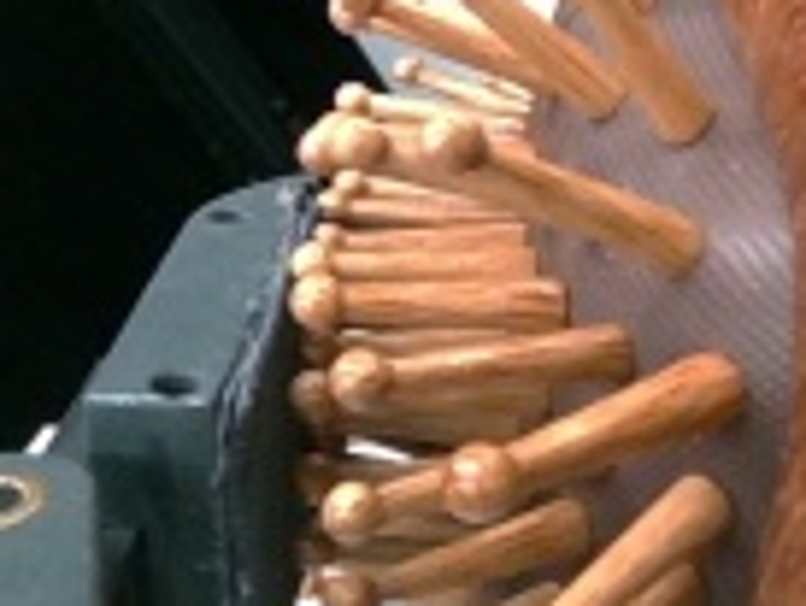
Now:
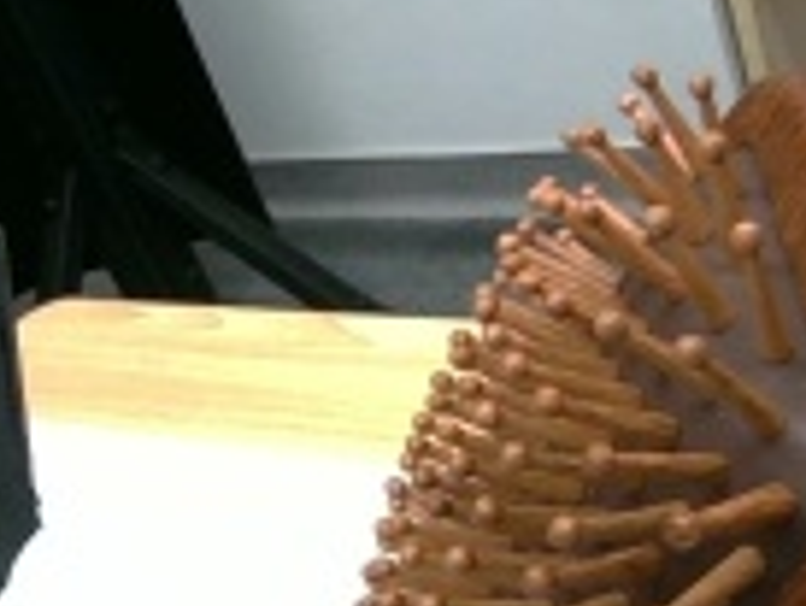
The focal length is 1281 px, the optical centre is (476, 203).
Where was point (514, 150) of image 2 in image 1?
hidden
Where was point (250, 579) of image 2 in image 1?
hidden
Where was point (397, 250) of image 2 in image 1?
hidden
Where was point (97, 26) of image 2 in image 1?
[251, 28]
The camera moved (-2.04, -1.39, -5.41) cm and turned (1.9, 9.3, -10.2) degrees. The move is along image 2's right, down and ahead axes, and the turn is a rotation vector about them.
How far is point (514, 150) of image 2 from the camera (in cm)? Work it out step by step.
In image 1: hidden, so can't triangulate
Estimated depth: about 167.7 cm
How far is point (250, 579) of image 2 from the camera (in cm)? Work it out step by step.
In image 1: hidden, so can't triangulate
Estimated depth: about 40.7 cm
